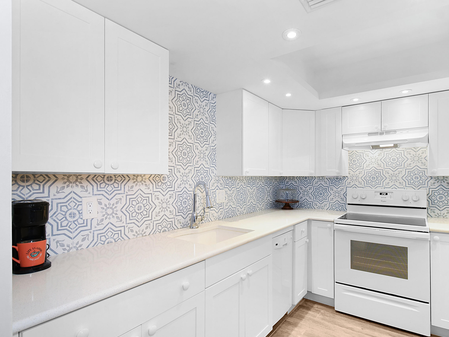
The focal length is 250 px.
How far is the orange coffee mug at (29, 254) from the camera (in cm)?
108.8
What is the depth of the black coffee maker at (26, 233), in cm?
108.5
